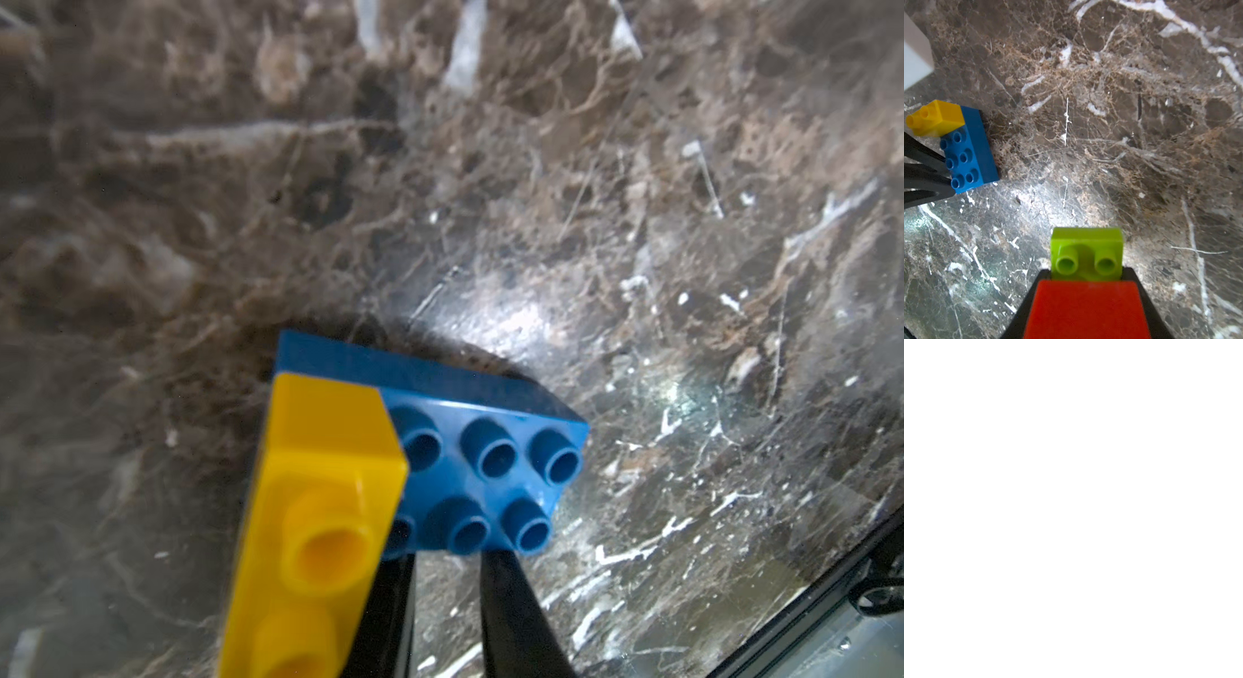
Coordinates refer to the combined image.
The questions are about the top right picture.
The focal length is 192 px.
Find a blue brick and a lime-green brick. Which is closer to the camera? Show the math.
Blue brick: at (971, 151), depth ≈ 15.9 cm
Lime-green brick: at (1086, 242), depth ≈ 8.2 cm
Comparison: 8.2 < 15.9
Closer: lime-green brick
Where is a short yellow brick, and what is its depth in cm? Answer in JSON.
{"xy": [938, 118], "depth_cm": 14.1}
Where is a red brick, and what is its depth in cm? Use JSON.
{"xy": [1086, 310], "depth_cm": 6.1}
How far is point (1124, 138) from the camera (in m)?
0.142
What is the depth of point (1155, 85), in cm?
13.3
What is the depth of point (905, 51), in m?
0.085
